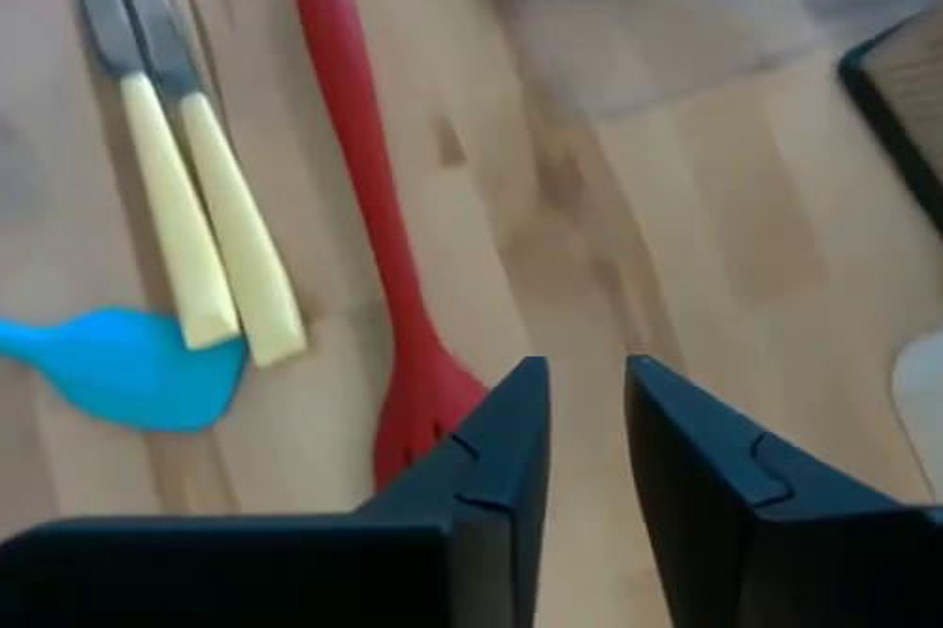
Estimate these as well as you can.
### Would the NumPy slice img[:, img.shape[1] // 2:] include the red handle?
(A) yes
(B) no
B

### As a diptych made by cutting this image in two, which panel shows the red handle, left or right?
(A) left
(B) right
A

